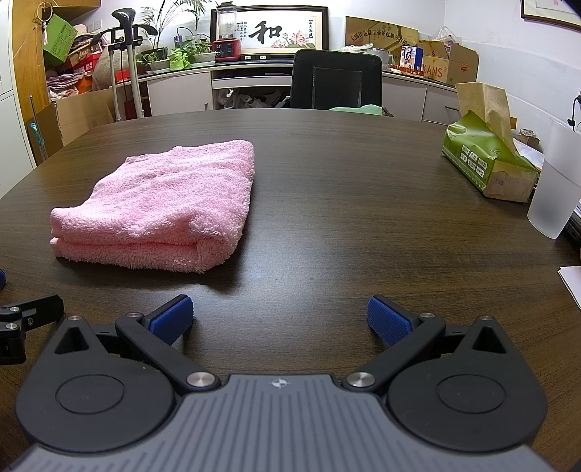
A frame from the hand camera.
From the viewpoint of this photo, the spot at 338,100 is 46 in away.
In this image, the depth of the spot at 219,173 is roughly 9 in.
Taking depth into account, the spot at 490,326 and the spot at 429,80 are 67 in apart.
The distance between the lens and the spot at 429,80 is 48 in.
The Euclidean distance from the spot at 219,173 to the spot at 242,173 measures 1 in.
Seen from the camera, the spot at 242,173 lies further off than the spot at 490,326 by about 7 in.
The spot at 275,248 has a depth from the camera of 8 in.
